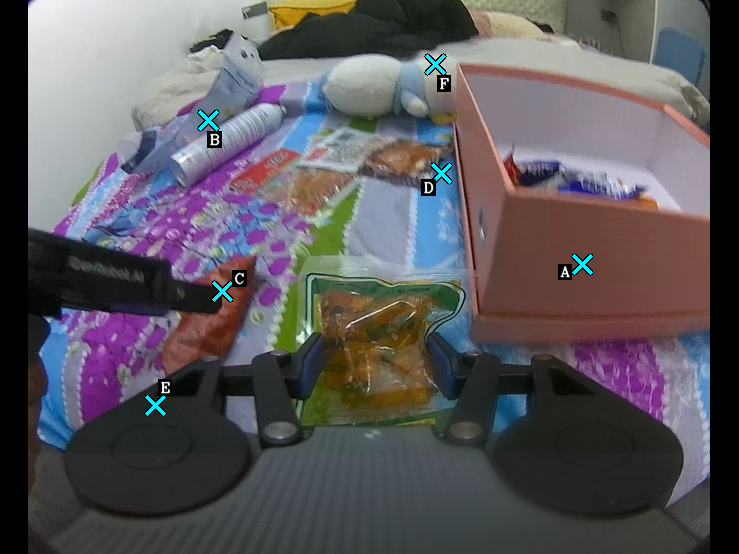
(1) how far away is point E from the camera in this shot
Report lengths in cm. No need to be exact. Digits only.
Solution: 6
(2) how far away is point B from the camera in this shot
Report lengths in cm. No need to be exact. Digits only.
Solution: 41
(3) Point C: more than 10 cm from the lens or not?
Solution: Yes.
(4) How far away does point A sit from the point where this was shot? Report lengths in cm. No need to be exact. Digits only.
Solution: 14
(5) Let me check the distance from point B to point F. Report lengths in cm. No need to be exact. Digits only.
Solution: 35
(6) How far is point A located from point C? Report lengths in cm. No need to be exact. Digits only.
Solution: 24
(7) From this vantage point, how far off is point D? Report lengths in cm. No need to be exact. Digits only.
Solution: 34
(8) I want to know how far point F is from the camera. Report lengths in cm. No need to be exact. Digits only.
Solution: 39
